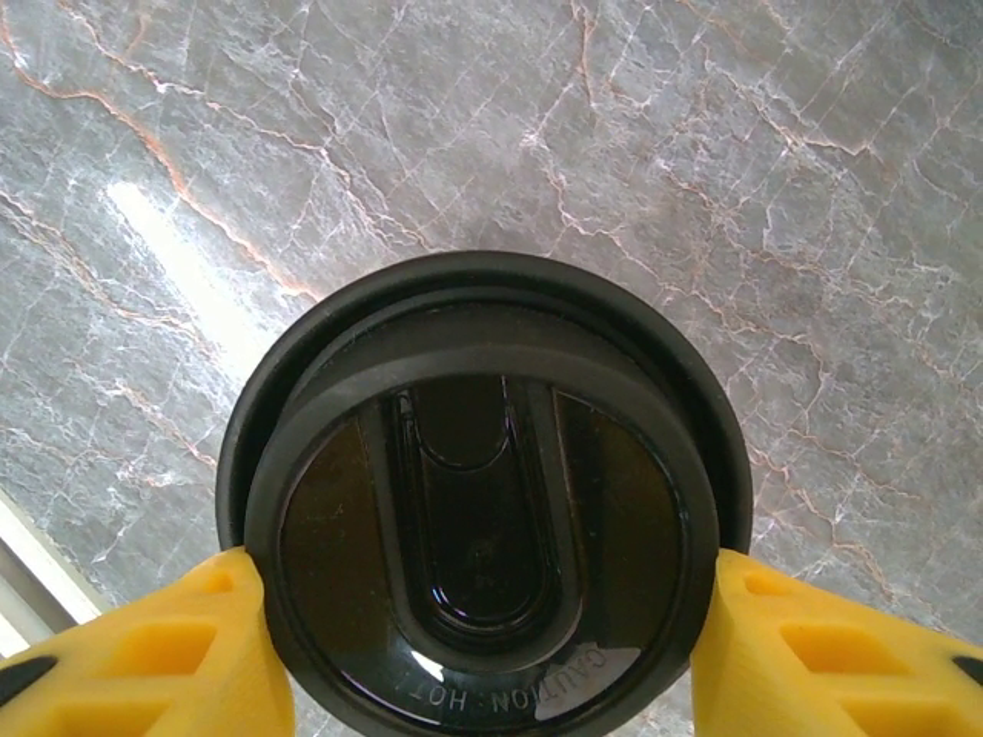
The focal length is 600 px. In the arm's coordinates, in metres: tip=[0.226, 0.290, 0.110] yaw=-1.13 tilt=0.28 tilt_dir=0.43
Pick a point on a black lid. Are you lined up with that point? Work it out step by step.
Black lid: pixel (484, 492)
Where the gripper would land: (500, 573)
Offset right in the image ≈ -0.003 m
Offset up in the image ≈ 0.013 m
Image right, in the arm's axes = (cos(yaw), sin(yaw)) = (cos(-1.13), sin(-1.13)) = (0.427, -0.904)
Image up, in the arm's axes = (-sin(yaw), cos(yaw)) = (0.904, 0.427)
Move = offset right × image right + offset up × image up = -0.003 × (0.427, -0.904) + 0.013 × (0.904, 0.427) = (0.010, 0.008) m
Goal = tip + move = (0.226, 0.290) + (0.010, 0.008) = (0.236, 0.298) m
Length of the move = √(0.010² + 0.008²) = 0.013 m
Lined up (within 0.02 m)? 0.013 < 0.02, so yes
